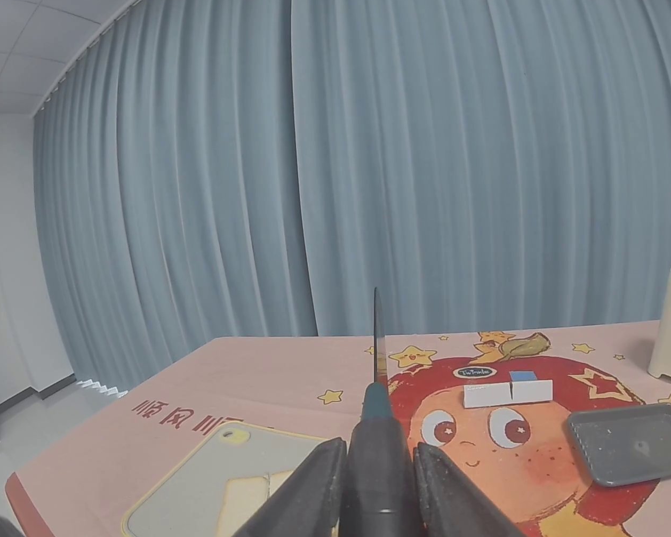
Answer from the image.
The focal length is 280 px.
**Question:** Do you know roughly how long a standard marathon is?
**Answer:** A standard marathon is about 42.2 kilometres long.

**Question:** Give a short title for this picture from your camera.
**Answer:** Gripper above a cartoon tabletop

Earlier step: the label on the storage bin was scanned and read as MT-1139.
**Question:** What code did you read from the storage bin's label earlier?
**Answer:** The storage bin's label read MT-1139.

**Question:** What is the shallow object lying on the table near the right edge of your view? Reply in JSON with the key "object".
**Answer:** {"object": "grey tray"}

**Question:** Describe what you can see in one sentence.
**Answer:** A gripper holds a thin, upright tool over a table with a pink cartoon-printed cover and several items on it, in front of a long curtain.

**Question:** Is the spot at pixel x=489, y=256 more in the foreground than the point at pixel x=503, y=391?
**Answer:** No.

